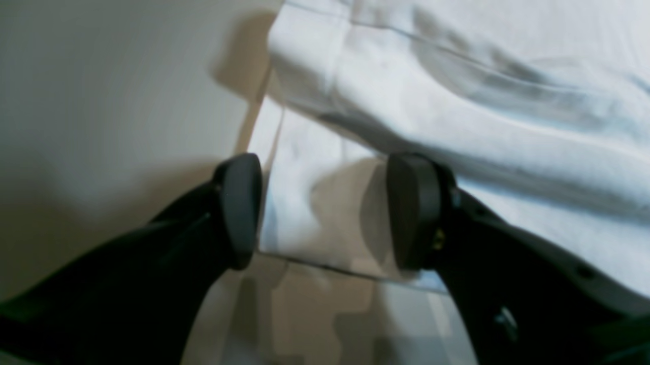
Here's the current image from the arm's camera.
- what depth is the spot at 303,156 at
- about 11.6 cm
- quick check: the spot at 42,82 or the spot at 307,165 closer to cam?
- the spot at 307,165
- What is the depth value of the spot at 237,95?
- about 12.5 cm
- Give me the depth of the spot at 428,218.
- about 7.9 cm
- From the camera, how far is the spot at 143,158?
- about 12.6 cm
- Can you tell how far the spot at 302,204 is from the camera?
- about 11.2 cm
